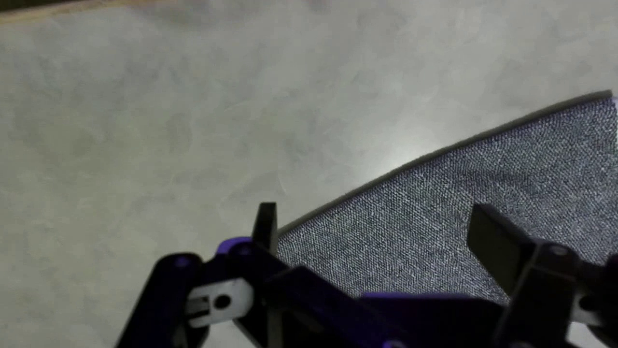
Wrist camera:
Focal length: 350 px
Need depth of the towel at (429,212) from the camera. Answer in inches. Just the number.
15.6
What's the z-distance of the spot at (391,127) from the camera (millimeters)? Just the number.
378
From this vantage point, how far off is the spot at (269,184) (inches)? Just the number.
16.1
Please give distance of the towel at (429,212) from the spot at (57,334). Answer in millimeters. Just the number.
545
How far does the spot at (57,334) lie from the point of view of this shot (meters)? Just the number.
0.512
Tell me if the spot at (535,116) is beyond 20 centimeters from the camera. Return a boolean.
true
